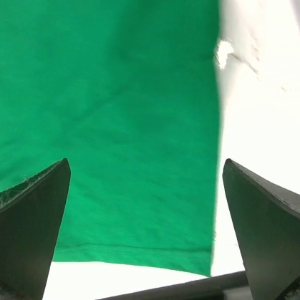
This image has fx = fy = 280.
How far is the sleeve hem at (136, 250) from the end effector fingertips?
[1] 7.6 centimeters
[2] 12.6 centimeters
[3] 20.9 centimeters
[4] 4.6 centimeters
[2] 12.6 centimeters

